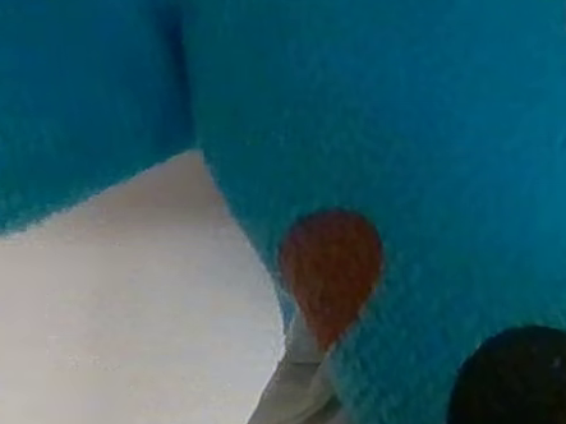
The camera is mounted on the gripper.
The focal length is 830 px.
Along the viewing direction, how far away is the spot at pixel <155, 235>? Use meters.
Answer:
Estimated at 0.199 m.
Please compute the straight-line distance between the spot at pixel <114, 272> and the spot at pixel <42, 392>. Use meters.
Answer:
That's roughly 0.032 m.
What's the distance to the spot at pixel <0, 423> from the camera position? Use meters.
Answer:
Its depth is about 0.195 m.
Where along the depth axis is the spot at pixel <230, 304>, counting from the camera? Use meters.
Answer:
0.202 m, roughly.
